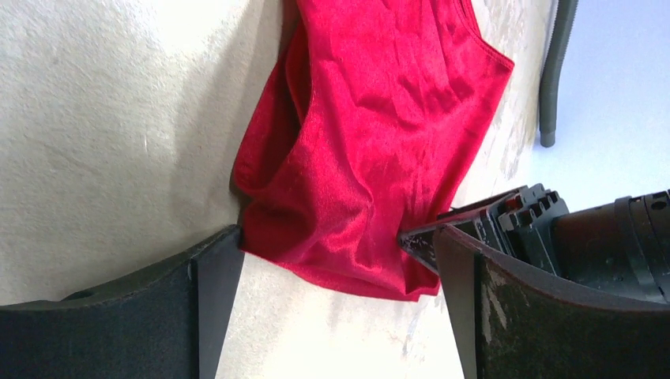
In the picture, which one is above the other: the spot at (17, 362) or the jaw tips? the jaw tips
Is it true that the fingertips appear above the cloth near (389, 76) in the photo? no
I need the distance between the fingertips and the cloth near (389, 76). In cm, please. roughly 11.1cm
